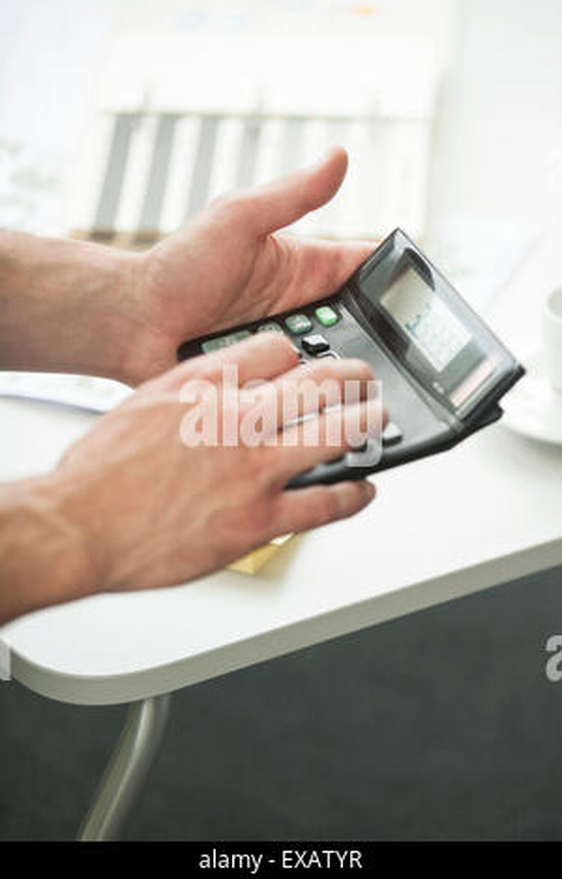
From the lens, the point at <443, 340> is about 103.0cm away.
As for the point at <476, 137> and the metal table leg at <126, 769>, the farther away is the point at <476, 137>.
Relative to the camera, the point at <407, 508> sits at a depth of 106.5cm.
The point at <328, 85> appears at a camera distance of 141.2cm.
